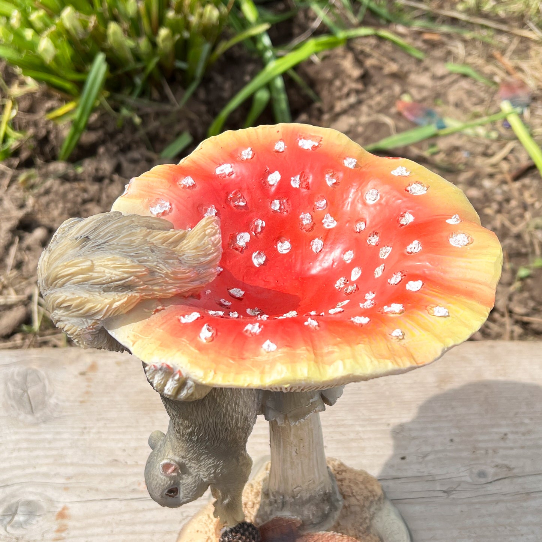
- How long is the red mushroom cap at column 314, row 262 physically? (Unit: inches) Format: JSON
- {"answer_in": 5.8}
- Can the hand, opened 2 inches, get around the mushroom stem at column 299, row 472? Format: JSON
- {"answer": true}
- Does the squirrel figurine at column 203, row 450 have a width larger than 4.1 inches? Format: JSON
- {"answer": false}
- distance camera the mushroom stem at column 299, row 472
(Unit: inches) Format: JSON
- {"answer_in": 15.7}
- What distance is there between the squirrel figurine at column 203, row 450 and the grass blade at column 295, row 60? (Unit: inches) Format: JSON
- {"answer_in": 13.9}
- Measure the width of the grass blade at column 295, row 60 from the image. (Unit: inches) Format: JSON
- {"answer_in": 0.3}
